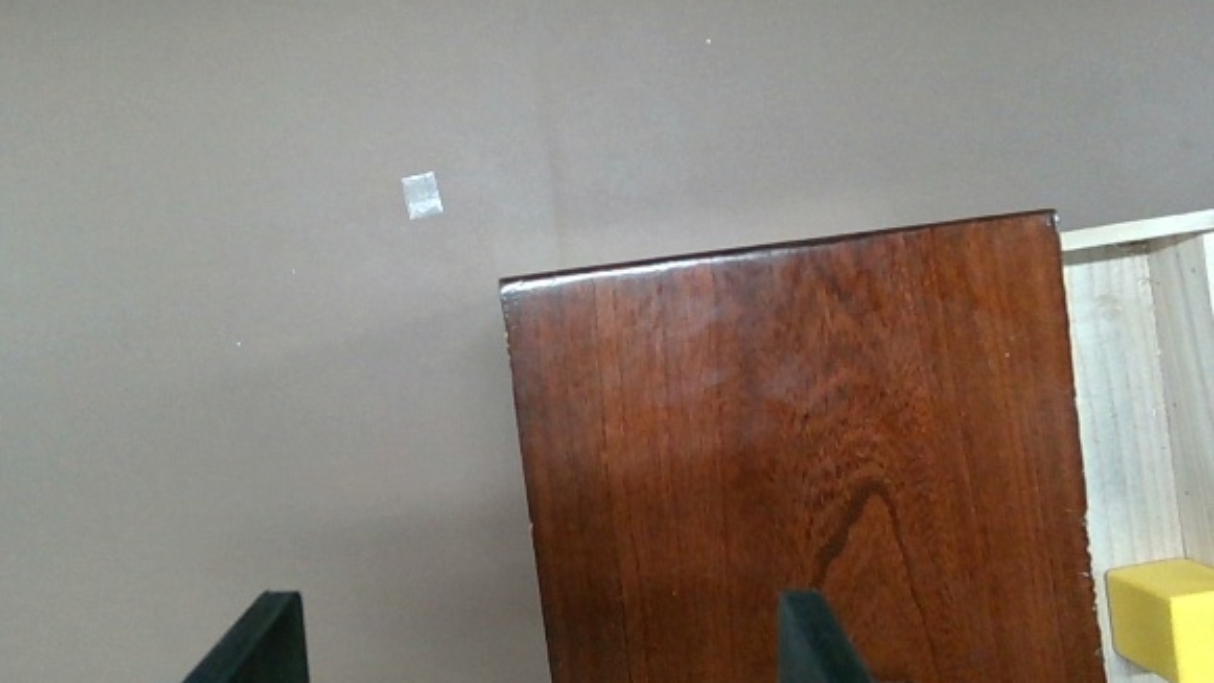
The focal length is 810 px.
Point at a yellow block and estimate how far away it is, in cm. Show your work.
Pixel: (1166, 621)
Opposite edges: (1159, 560), (1159, 677)
Apparent span = 677 − 560 = 117 px
Real span ≈ 6.3 cm
Depth = focal length × real span / apparent span = 810 × 6.3 / 117 = 43.6 cm
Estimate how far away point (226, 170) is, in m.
0.570
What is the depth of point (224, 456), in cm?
57.6
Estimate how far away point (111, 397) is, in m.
0.574
